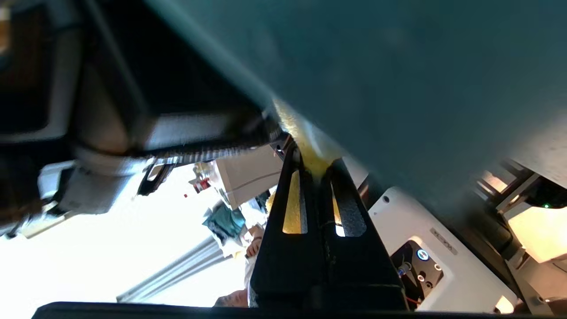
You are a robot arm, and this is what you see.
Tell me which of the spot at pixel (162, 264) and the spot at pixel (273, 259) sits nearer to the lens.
The spot at pixel (273, 259).
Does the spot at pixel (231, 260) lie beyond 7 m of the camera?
No.
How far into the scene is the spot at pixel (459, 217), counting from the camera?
0.42 m.
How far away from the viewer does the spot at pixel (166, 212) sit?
3.63 m.
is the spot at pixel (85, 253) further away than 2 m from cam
Yes.
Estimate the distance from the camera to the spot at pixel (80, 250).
3.27 m.
